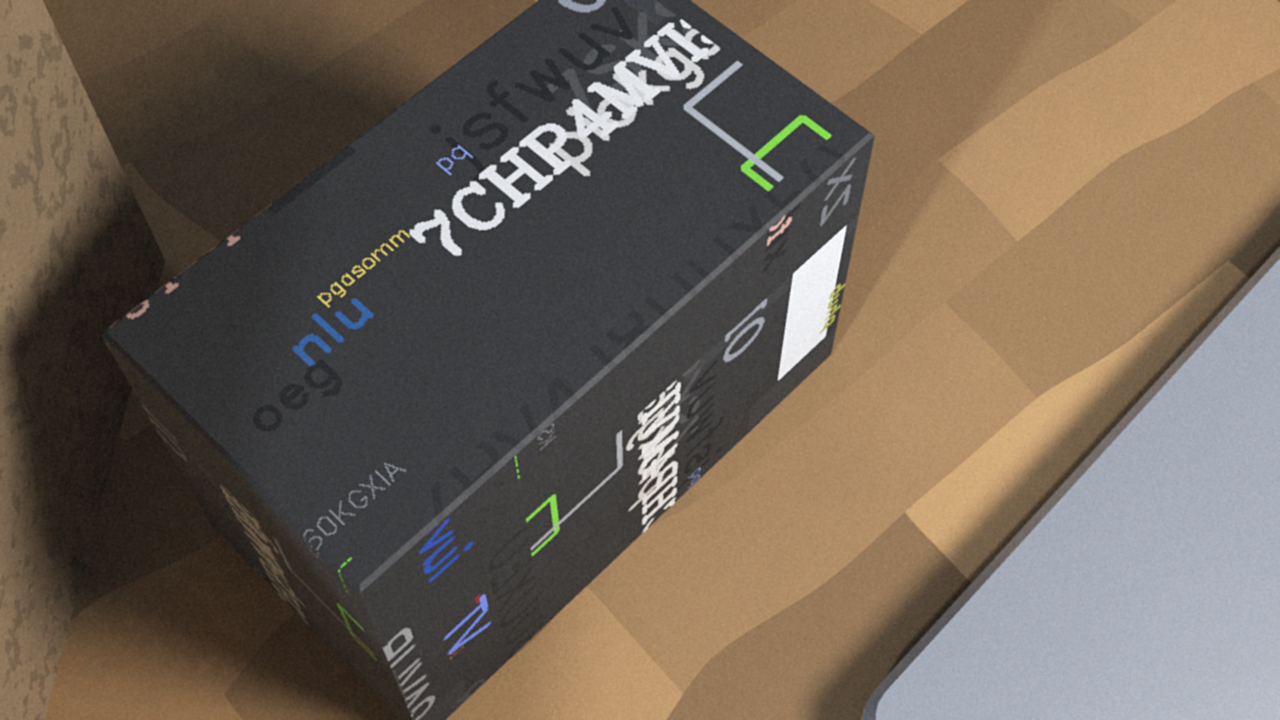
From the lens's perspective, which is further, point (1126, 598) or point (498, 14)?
point (498, 14)

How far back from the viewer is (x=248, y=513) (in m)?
0.28

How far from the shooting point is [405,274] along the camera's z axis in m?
0.27

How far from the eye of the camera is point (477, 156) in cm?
28.6

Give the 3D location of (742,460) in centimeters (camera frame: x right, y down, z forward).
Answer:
(2.2, 2.1, 34.6)

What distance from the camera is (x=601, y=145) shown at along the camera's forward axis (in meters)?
0.29

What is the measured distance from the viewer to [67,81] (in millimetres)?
309

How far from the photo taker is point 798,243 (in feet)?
0.97

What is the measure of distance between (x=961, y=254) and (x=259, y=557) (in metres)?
0.17

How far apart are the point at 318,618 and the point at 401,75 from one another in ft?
0.48

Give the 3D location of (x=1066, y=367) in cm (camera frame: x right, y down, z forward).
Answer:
(9.3, 0.2, 35.7)

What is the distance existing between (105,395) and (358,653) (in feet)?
0.28

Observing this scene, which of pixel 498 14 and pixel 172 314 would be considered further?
pixel 498 14

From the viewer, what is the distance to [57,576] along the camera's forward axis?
321mm

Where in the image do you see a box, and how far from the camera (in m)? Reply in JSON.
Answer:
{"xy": [504, 331], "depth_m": 0.269}

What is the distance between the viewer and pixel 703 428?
0.32 meters

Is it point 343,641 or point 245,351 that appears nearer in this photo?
point 245,351

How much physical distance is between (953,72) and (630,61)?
12.8cm
